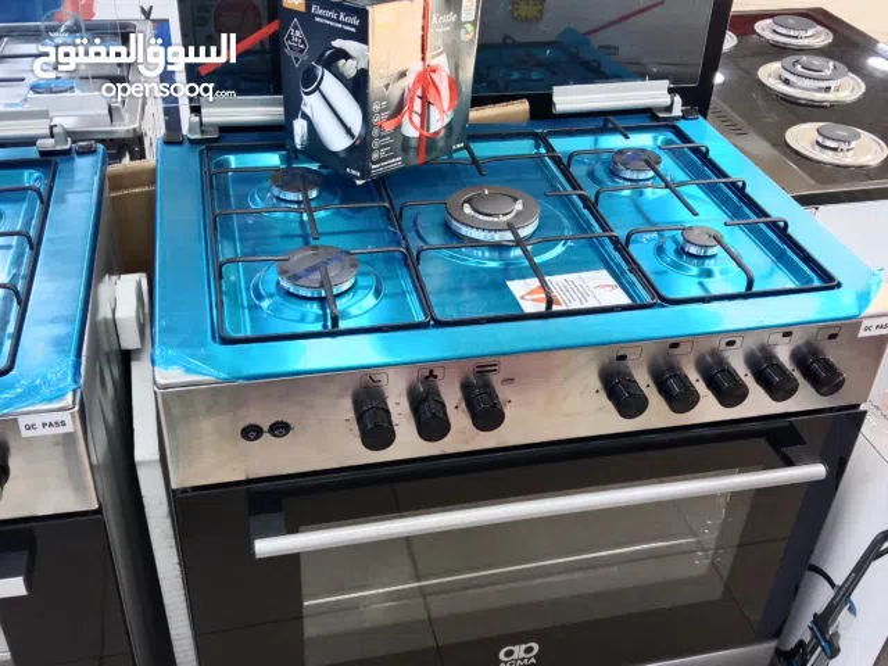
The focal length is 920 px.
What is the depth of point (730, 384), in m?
1.078
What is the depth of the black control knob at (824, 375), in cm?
112.3
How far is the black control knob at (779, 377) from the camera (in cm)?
111.7
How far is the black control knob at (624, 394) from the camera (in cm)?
106.3
